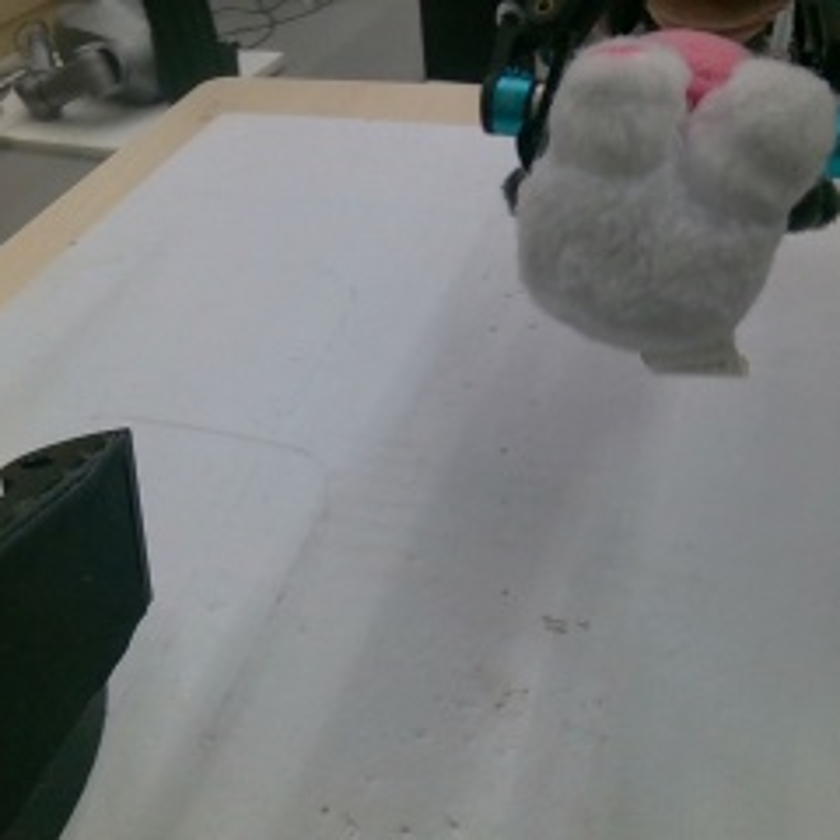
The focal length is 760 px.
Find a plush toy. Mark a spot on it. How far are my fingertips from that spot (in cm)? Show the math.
Where the fingertips would meet: pixel (495, 470), depth: about 11.4 cm
Plush toy: pixel (680, 166), depth: about 12.1 cm
Forward = object depth - fingertip depth = 12.1 - 11.4 = 0.7 cm
Right of the fingertips: about 3.0 cm
Down from the fingertips: about -4.8 cm
Distance = sqrt(forward^2 + right^2 + down^2) = sqrt(0.7^2 + 3.0^2 + (-4.8)^2) = 5.7 cm
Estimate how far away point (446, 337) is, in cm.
38.3
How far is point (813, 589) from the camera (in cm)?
26.9
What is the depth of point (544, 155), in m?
0.130
